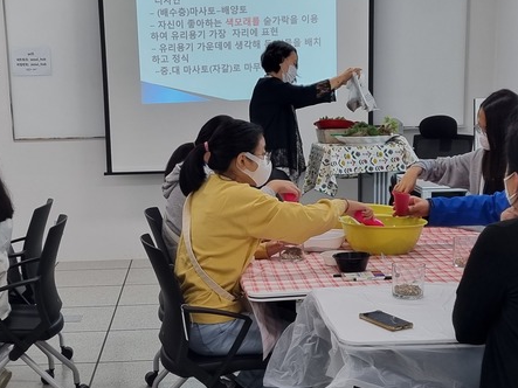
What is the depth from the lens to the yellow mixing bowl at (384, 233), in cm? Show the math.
Edge pixels: (342, 229), (422, 230)
Physical span across the line of sight ~ 31.6 cm
Span in the image = sqrt((422 - 342)**2 + (230 - 229)**2) = 80 px
Focal length ~ 880 px
Depth = focal length * physical span / span in the image = 880 * 31.6 / 80 = 347.6 cm
